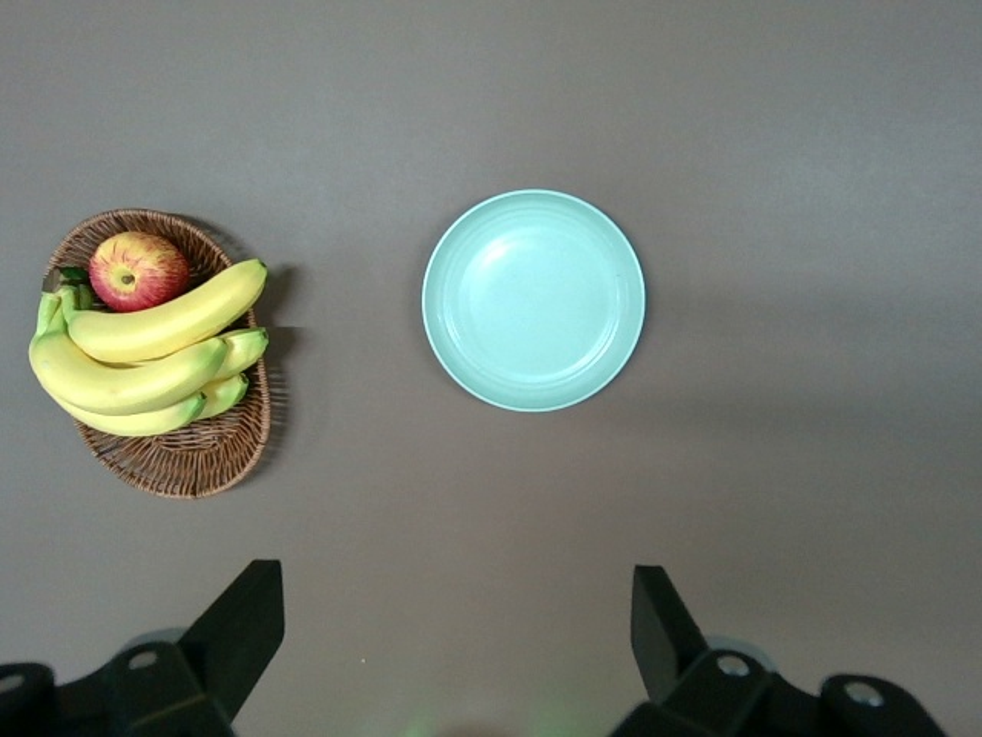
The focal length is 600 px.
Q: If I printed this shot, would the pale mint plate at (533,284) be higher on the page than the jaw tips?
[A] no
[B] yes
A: B
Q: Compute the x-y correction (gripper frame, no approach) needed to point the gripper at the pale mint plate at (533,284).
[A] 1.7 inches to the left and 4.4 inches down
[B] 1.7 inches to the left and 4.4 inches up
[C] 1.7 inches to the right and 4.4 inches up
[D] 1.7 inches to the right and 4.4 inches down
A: C
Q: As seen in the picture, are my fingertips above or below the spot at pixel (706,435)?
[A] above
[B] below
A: B
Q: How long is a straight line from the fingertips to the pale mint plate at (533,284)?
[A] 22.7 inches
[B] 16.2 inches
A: B
